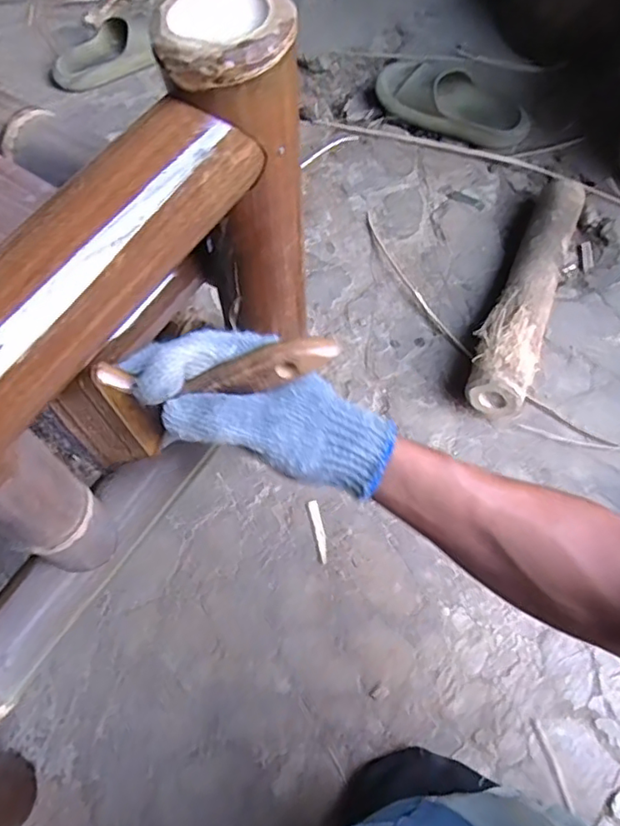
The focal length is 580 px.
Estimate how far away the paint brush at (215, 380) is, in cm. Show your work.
Opposite edges: (97, 463), (334, 340)
True size parallel to the image plane ~ 15.5 cm
Size in the image = sqrt((334 - 97)**2 + (463 - 340)**2) = 267 px
Distance = focal length * true size / size in the image = 580 * 15.5 / 267 = 33.7 cm
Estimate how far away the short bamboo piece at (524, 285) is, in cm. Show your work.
Opposite edges: (556, 178), (488, 418)
True size parallel to the image plane ~ 32.3 cm
Size in the image = sqrt((556 - 488)**2 + (418 - 178)**2) = 249 px
Distance = focal length * true size / size in the image = 580 * 32.3 / 249 = 75.2 cm
